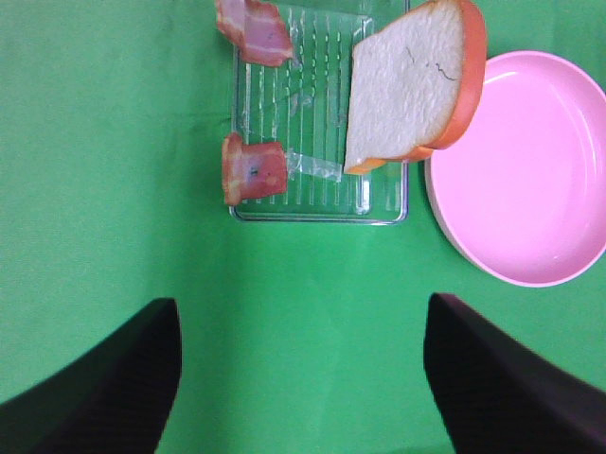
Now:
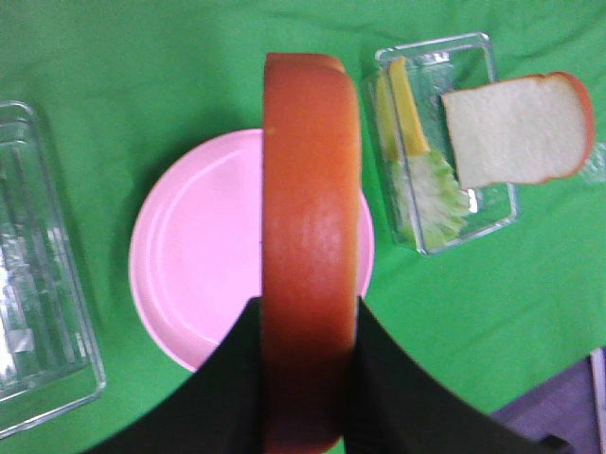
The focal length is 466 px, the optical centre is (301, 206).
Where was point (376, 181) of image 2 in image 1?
out of view
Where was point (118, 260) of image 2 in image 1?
hidden
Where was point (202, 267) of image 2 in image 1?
[471, 165]
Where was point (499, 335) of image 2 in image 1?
out of view
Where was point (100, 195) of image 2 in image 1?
hidden
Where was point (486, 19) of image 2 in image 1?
out of view
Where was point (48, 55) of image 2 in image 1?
out of view
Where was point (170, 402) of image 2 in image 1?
on the gripper
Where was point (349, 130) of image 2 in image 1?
out of view
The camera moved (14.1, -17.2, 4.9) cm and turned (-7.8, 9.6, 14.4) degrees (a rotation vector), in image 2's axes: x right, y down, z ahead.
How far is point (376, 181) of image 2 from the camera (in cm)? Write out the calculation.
In image 1: out of view, so can't triangulate
Depth by eye ≈ 46.7 cm
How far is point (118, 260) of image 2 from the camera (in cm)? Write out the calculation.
In image 1: hidden, so can't triangulate
Depth by eye ≈ 35.7 cm
